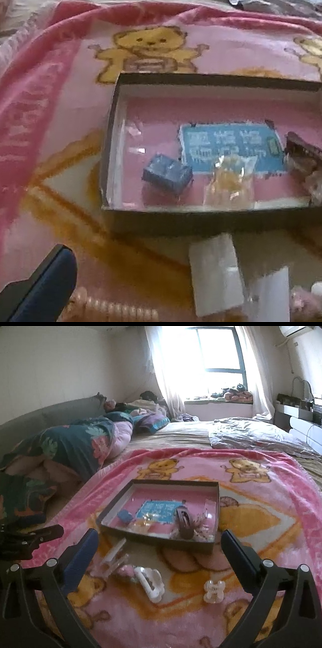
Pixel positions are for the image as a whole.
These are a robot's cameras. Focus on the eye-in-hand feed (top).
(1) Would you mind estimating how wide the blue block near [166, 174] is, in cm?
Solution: Approx. 4.5 cm
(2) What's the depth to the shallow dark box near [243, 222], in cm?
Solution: Approx. 29.1 cm
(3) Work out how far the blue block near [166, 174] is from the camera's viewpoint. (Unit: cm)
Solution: Approx. 31.5 cm
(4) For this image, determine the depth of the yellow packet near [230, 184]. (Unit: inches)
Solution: Approx. 12.8 in
